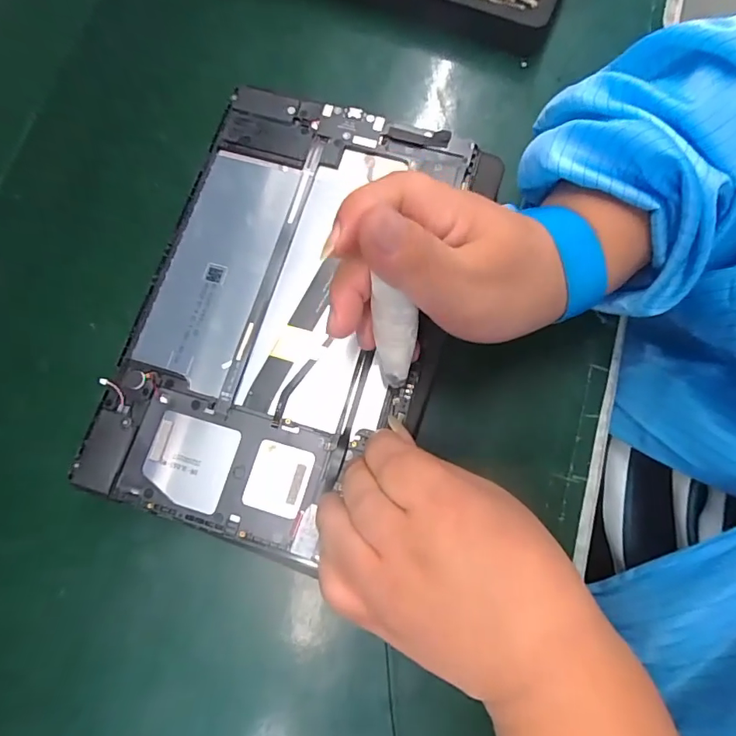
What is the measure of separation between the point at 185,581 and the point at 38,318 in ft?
0.567

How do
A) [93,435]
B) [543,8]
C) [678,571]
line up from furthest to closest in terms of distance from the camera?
[543,8] → [93,435] → [678,571]

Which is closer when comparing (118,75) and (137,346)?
(137,346)

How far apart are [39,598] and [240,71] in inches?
13.22

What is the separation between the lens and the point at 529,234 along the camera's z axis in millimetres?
189

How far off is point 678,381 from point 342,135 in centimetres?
22.3

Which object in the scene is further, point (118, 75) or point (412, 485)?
point (118, 75)

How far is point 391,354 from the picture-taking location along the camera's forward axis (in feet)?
0.699

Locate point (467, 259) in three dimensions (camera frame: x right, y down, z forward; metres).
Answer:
(0.037, -0.040, 0.178)

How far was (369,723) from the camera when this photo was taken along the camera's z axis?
227mm

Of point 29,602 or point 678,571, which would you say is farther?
point 29,602

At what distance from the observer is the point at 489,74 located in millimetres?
316

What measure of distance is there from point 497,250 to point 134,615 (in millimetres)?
245

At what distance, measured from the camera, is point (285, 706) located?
23.0cm

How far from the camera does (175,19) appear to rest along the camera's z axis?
329mm

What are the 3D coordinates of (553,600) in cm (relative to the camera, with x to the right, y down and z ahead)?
(6.5, 8.1, 16.8)

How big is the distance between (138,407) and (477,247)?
0.588ft

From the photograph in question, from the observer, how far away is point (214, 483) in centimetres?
23.2

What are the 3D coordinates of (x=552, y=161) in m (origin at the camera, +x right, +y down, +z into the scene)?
(0.081, -0.091, 0.211)

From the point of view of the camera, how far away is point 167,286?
257 millimetres

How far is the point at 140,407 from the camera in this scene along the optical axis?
240 millimetres

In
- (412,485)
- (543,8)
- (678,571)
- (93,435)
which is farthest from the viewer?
(543,8)

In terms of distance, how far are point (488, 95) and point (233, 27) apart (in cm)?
18.0
